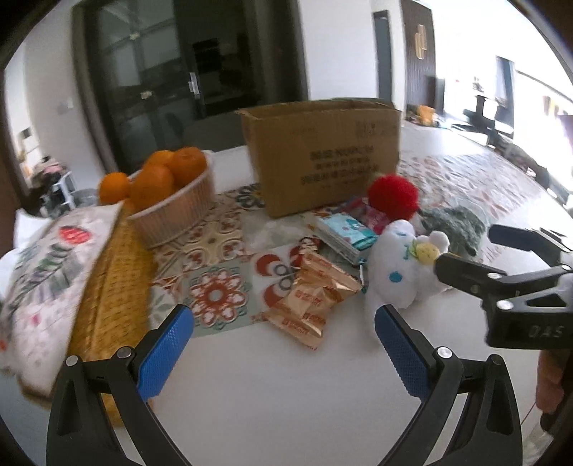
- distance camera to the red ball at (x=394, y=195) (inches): 10.5
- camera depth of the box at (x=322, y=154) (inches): 11.0
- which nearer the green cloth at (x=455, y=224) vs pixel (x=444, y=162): green cloth at (x=455, y=224)
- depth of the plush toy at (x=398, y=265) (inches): 7.1
